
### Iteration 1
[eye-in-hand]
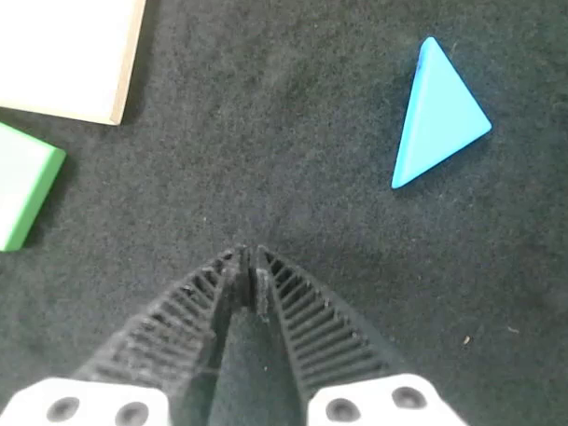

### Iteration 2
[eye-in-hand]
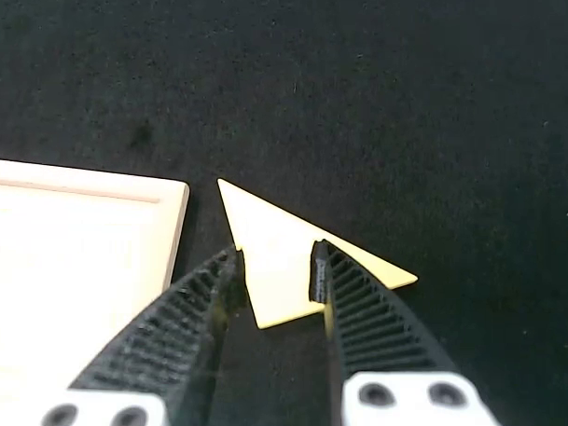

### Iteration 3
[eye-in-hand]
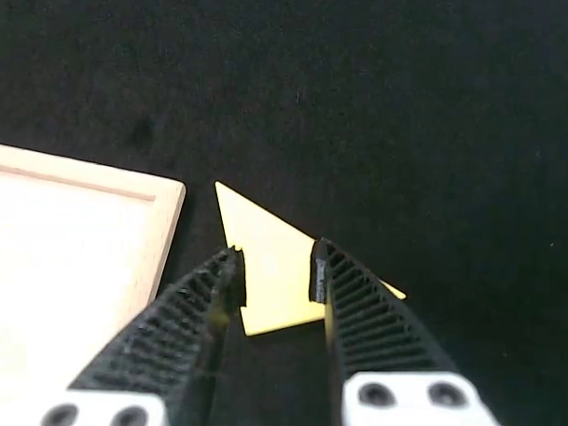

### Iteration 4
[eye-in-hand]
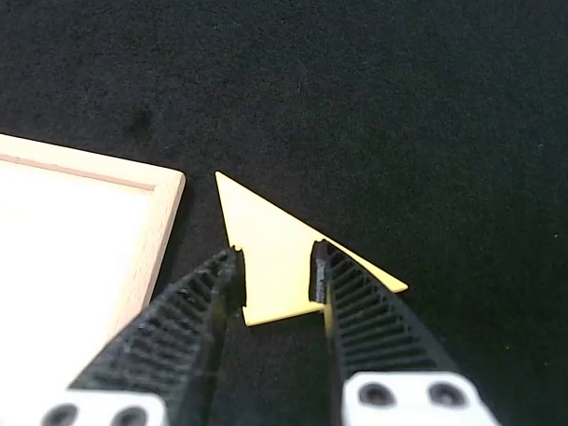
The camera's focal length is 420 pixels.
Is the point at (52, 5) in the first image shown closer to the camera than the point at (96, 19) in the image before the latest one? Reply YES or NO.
YES.
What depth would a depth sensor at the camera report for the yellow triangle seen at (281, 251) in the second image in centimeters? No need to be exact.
18
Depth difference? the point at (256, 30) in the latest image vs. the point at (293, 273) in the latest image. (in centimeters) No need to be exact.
5
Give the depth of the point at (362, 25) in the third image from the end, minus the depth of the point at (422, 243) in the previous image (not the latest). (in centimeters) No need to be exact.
4
